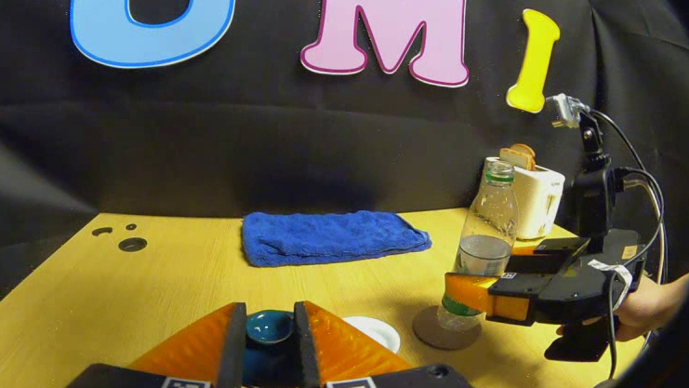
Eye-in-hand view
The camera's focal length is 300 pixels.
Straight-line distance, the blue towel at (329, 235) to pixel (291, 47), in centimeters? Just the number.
37.7

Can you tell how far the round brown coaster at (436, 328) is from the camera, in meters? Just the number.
0.345

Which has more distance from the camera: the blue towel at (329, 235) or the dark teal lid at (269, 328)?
blue towel

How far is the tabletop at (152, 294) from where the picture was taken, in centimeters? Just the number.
32.6

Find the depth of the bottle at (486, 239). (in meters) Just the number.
0.280

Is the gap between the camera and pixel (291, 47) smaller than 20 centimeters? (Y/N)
N

